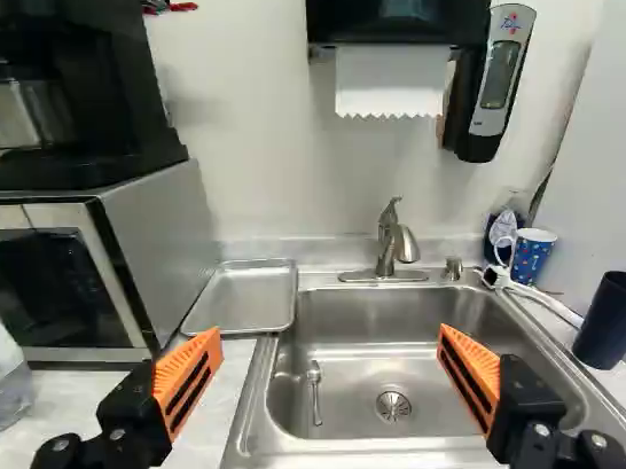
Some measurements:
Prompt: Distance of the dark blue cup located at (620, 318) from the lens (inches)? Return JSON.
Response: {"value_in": 17.5}

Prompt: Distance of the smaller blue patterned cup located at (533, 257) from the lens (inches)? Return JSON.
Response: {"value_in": 27.1}

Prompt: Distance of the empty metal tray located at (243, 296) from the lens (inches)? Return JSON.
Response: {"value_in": 28.3}

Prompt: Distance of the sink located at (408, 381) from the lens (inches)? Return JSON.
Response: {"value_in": 29.0}

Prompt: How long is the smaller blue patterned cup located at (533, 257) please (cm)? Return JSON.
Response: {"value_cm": 15.0}

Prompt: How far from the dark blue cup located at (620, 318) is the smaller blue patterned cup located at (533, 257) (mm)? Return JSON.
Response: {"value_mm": 271}

